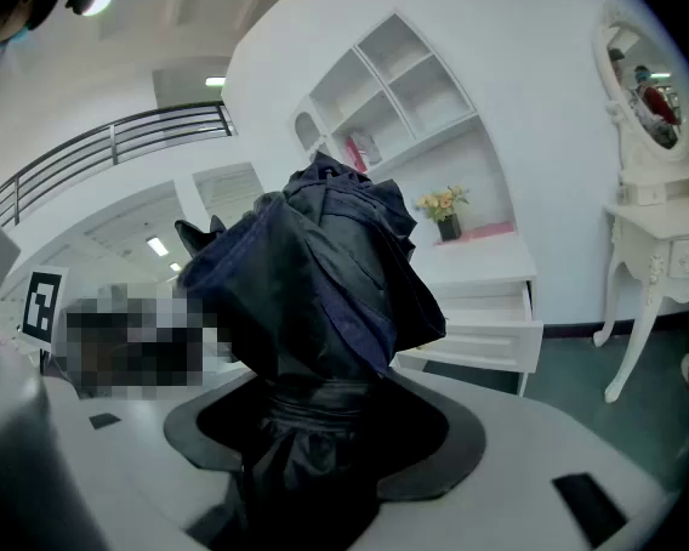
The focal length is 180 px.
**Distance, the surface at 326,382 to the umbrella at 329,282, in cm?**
Approximately 4.7 cm.

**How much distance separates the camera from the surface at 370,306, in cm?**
Approximately 8.8 cm.

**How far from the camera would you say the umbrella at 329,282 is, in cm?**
Approximately 8.3 cm.

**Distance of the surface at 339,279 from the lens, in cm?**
Approximately 8.4 cm.

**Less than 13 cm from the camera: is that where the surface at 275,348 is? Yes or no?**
Yes.

